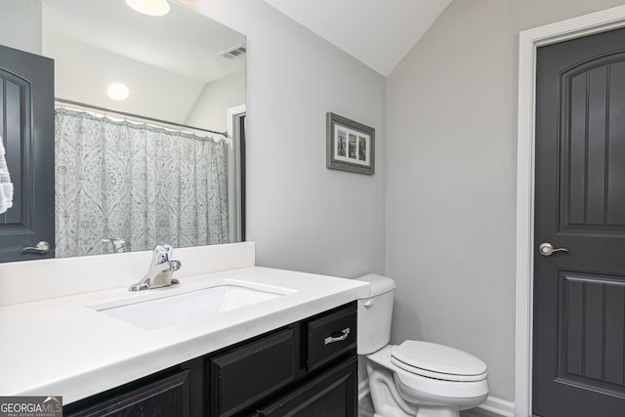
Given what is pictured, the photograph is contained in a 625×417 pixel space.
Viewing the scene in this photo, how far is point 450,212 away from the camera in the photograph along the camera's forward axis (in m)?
2.23

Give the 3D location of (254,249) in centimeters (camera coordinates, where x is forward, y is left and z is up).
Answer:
(153, 24, -17)

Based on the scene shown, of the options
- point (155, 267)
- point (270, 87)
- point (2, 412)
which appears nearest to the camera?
point (2, 412)

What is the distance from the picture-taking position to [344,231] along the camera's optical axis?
6.88 feet

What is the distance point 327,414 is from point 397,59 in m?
2.14

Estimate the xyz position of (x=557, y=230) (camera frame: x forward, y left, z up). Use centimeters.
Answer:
(193, -129, -12)

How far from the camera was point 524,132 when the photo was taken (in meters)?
1.95

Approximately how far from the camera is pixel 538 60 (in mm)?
1977

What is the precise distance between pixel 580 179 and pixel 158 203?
2007mm

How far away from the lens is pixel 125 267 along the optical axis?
3.68 feet

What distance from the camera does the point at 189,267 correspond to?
129 cm

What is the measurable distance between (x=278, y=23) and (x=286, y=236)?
98 centimetres

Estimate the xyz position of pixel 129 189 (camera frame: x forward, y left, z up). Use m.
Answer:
(1.18, 0.59, 0.06)

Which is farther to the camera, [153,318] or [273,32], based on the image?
[273,32]

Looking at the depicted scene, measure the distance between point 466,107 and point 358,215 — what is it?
90cm

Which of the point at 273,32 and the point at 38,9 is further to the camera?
the point at 273,32

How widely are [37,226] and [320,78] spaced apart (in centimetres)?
142

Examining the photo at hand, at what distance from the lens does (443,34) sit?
2242mm

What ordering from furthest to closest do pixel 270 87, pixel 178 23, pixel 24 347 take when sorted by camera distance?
pixel 270 87 > pixel 178 23 > pixel 24 347

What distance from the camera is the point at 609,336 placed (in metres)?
1.80

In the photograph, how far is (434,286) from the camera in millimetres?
2295

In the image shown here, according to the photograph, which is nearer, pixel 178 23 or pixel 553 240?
pixel 178 23

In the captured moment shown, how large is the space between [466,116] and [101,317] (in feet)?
6.89
